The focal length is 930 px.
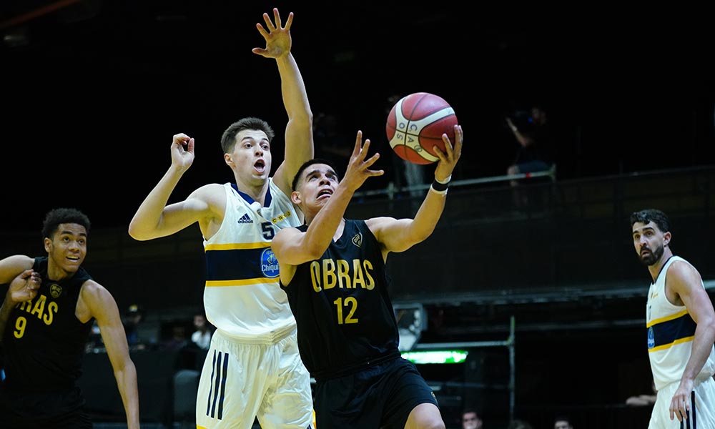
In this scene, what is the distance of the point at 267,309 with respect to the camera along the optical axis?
17.7 feet

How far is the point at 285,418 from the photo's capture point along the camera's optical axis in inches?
206

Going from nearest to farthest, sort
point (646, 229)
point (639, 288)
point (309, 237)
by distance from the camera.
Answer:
point (309, 237) < point (646, 229) < point (639, 288)

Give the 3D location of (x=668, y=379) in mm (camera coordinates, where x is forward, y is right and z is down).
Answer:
(6582, 2201, 1165)

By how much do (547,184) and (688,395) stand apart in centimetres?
508

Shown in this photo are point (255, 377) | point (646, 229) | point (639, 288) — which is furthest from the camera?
point (639, 288)

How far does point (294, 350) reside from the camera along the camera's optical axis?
213 inches

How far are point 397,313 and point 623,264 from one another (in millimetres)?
2865

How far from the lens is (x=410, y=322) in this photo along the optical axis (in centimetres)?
1149

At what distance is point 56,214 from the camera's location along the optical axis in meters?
6.14

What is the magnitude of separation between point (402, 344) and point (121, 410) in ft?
11.6

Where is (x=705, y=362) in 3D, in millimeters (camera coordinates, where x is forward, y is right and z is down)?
(6297, 2353, 1003)

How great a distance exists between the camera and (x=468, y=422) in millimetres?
10383

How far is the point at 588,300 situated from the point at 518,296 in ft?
3.08

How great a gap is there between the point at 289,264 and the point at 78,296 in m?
1.92

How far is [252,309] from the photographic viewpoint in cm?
537

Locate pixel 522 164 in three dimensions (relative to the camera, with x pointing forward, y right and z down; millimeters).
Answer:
(11586, 2051, -627)

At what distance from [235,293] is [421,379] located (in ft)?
4.62

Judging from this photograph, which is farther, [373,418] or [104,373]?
[104,373]

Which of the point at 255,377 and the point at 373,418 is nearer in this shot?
the point at 373,418

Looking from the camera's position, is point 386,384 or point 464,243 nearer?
point 386,384

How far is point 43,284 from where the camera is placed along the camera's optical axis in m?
5.95

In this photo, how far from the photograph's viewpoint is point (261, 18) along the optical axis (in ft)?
49.6
